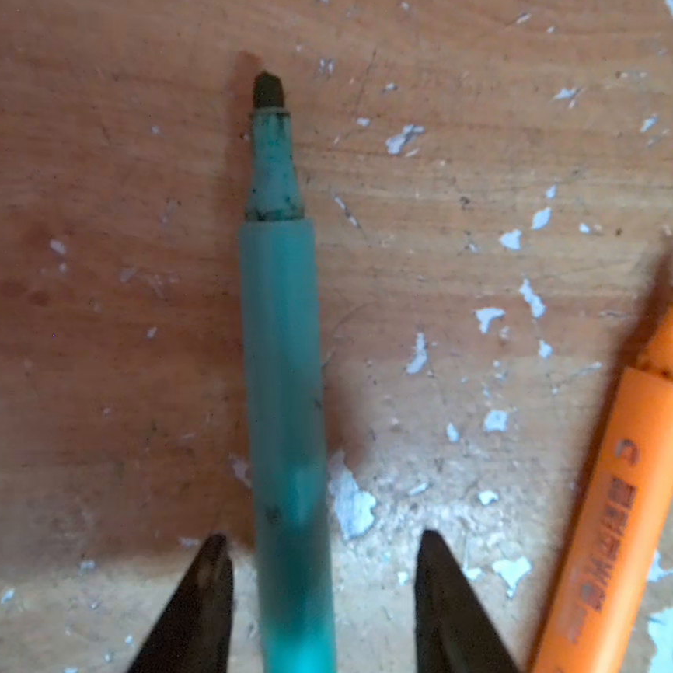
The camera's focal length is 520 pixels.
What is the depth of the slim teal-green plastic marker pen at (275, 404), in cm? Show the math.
True size ~ 1.4 cm
Edge pixels: (248, 406), (322, 402)
Size in the image = sqrt((322 - 248)**2 + (406 - 402)**2) = 74 px
Depth = focal length * true size / size in the image = 520 * 1.4 / 74 = 9.8 cm
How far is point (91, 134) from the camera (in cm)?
10.3
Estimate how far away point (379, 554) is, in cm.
12.0
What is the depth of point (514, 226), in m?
0.12
